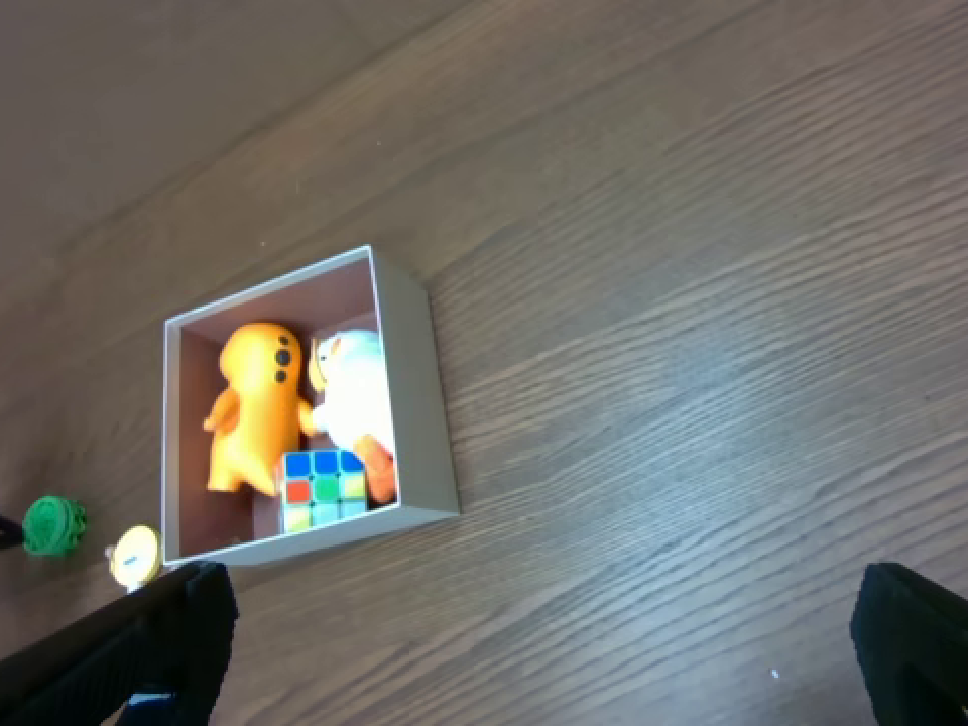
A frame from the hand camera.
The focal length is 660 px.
How wide is the multicoloured plastic puzzle cube where the fingers would close on it?
2.5 inches

I need to know which of the multicoloured plastic puzzle cube and the green toy at x=57, y=515 is farther from the camera.
the green toy

